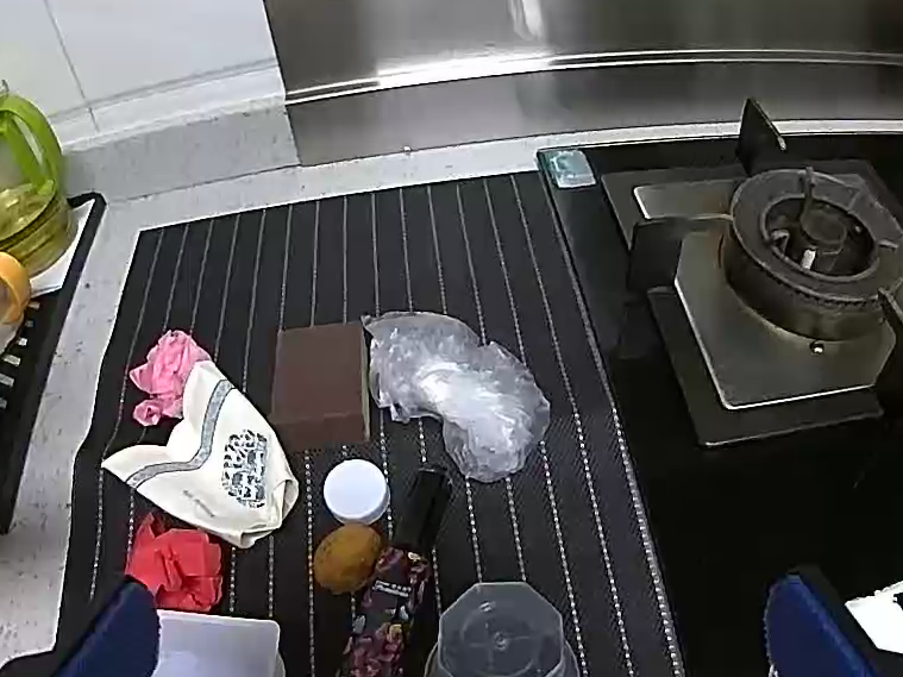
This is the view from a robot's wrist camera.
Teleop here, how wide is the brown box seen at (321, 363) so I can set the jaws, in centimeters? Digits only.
4.9
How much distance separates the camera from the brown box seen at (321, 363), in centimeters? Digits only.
38.4
